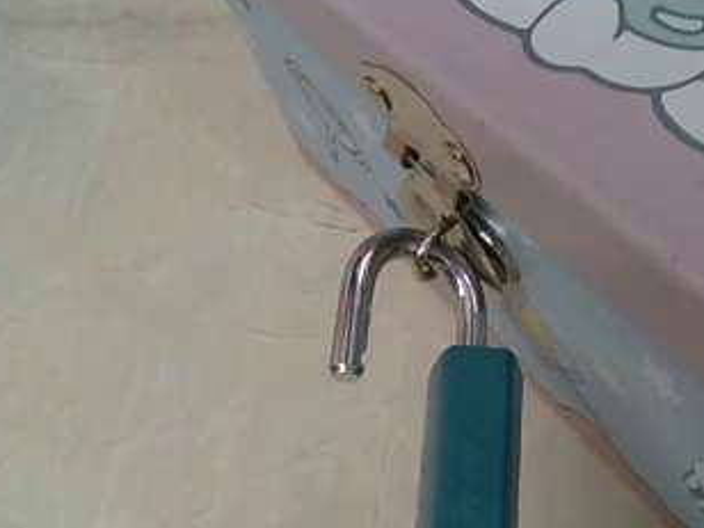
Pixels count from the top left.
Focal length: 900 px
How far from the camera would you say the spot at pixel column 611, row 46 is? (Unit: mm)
90mm
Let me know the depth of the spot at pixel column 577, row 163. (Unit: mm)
84mm
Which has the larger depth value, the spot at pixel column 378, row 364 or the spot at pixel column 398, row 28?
The spot at pixel column 378, row 364
